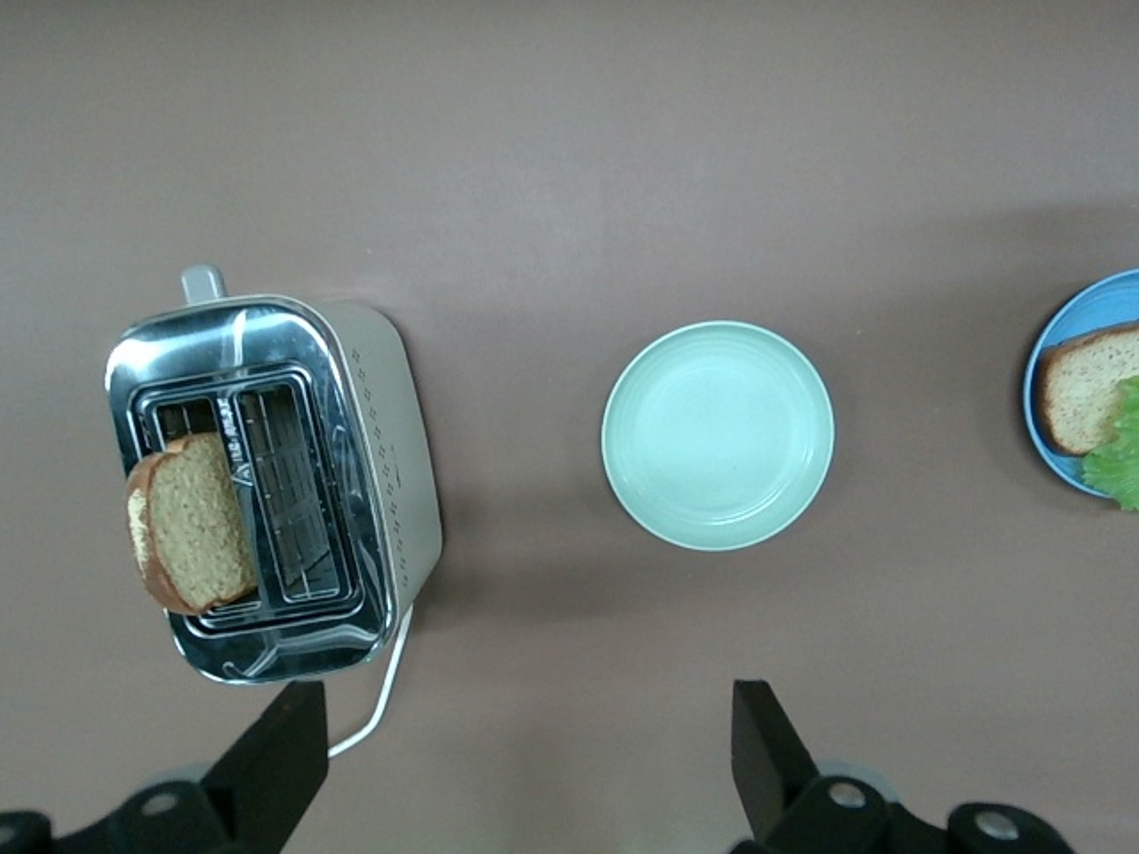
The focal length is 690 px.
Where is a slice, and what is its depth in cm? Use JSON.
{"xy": [187, 532], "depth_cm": 41.3}
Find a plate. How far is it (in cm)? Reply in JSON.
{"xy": [718, 427], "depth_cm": 60.5}
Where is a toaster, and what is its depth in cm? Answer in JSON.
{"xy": [303, 386], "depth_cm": 42.1}
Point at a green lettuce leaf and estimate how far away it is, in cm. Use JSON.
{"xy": [1113, 463], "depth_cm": 58.6}
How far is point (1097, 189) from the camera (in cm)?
57.5
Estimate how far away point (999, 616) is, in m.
0.637
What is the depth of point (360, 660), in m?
0.452
